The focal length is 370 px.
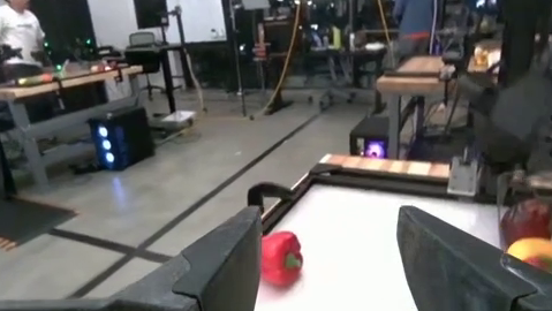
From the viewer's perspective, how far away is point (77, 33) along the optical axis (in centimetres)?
381.5

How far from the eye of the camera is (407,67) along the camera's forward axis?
216.8cm

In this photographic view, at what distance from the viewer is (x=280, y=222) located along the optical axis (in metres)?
0.676

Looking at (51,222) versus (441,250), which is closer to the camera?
(441,250)

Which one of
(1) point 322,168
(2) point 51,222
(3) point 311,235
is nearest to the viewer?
(3) point 311,235

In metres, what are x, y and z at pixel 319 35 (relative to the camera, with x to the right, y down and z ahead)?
(0.494, -1.342, 4.156)

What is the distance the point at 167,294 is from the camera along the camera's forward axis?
60 millimetres

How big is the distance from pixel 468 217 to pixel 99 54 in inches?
146.56

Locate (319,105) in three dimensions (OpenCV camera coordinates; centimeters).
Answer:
(56.2, -63.5, 472.8)

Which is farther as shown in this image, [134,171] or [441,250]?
[134,171]

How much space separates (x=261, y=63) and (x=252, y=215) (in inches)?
175.91

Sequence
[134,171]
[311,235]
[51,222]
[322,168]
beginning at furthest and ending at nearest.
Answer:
1. [134,171]
2. [51,222]
3. [322,168]
4. [311,235]

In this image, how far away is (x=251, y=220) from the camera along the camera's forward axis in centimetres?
9.5

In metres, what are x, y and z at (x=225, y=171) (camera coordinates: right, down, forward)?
(-0.408, 0.128, 3.076)

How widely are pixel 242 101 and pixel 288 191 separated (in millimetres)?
3973

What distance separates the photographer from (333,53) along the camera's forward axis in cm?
417.8

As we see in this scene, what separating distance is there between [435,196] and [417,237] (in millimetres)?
681

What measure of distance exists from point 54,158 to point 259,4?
2.477 meters

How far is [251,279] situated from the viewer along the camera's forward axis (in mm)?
90

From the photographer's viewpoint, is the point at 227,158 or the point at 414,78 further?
the point at 227,158

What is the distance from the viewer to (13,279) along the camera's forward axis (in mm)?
1974

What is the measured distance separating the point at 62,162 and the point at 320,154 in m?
2.354

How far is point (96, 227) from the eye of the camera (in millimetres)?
2389
